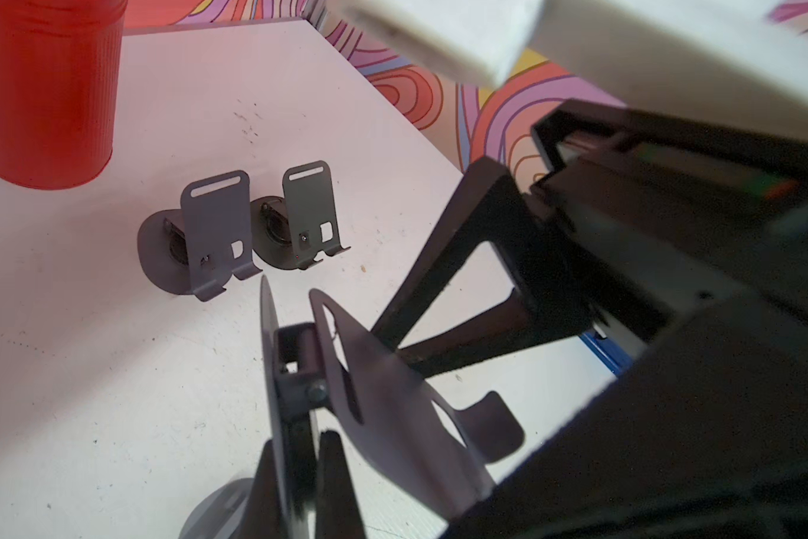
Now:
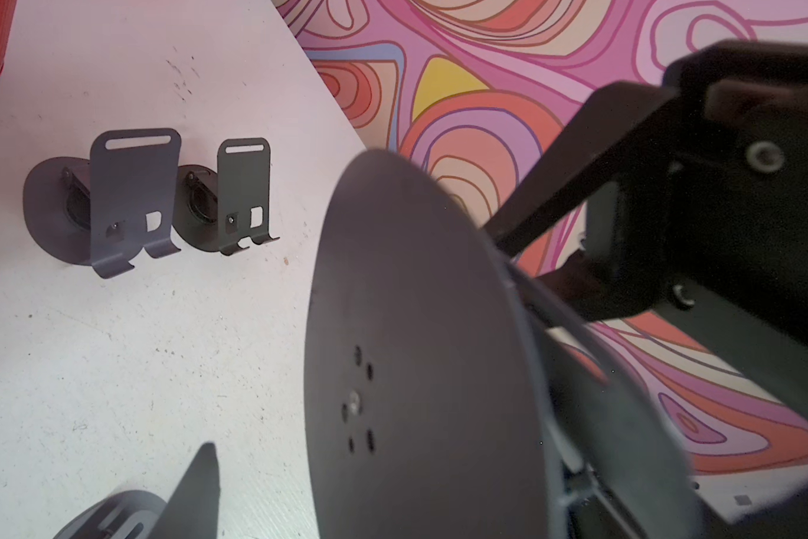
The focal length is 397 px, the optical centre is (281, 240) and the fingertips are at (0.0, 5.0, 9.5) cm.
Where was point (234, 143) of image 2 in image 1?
[295, 170]
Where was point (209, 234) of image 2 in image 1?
[287, 253]
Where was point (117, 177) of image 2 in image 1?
[203, 218]
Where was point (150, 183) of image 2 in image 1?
[230, 218]
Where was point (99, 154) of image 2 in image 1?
[187, 203]
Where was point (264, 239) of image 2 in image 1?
[336, 250]
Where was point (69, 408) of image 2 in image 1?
[190, 410]
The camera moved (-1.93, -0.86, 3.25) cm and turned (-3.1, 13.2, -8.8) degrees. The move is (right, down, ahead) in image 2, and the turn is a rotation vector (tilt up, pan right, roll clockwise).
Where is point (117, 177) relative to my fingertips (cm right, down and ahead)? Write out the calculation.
Same point in image 1: (203, 218)
Lens distortion: small
With the camera's turn undone = (203, 218) rotated by (3.1, -13.2, 8.8) degrees = (108, 174)
Disparity in x = 108 − 117 = -9 px, too small to triangulate
Depth ≈ 23.0 cm
Right of the camera ≈ -9.5 cm
Down from the camera ≈ -3.4 cm
Offset = (right, down, depth) − fingertips = (-9.5, -3.4, 23.0) − (0.0, 5.0, 9.5) = (-9.5, -8.4, 13.5) cm
Is that point where the fingertips would close? no
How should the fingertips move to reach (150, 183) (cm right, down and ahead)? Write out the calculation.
Same point in image 1: (230, 218)
Lens distortion: small
With the camera's turn undone = (230, 218) rotated by (3.1, -13.2, 8.8) degrees = (138, 179)
Disparity in x = 138 − 150 = -12 px
Pixels from centre = 138 − 281 = -143 px
Depth = (focal length × move right − pixels from centre × move ahead) ÷ disparity = (397 × (-1.93) − (-143) × 3.25) ÷ (-12) = (-766.21 − (-464.75)) ÷ (-12) = -301.46 ÷ (-12) = 25.1 cm
Right of the camera ≈ -8.3 cm
Down from the camera ≈ -3.4 cm
Offset = (right, down, depth) − fingertips = (-8.3, -3.4, 25.1) − (0.0, 5.0, 9.5) = (-8.3, -8.4, 15.6) cm
Is that point where the fingertips would close? no
